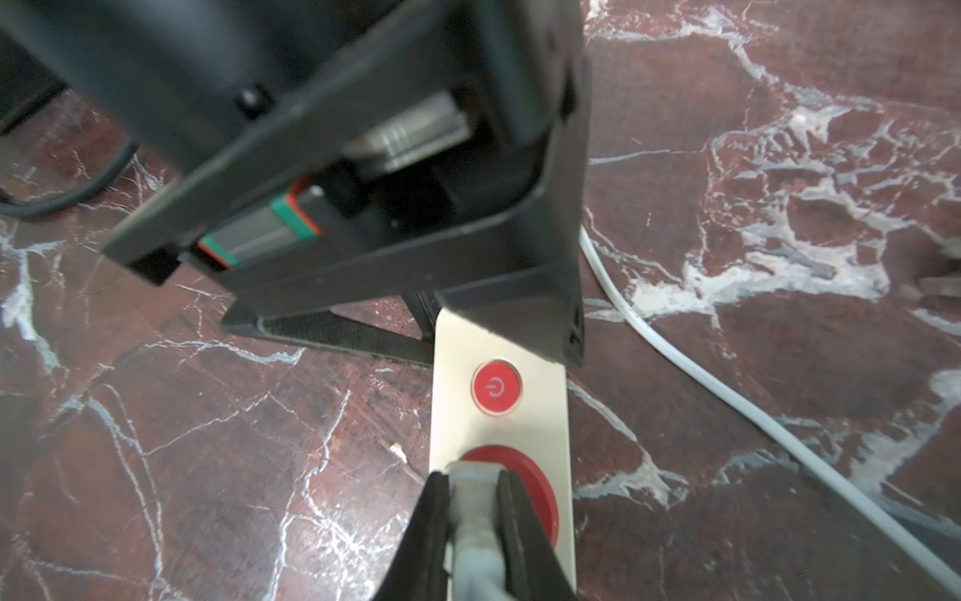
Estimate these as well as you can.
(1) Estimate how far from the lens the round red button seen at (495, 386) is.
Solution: 11 centimeters
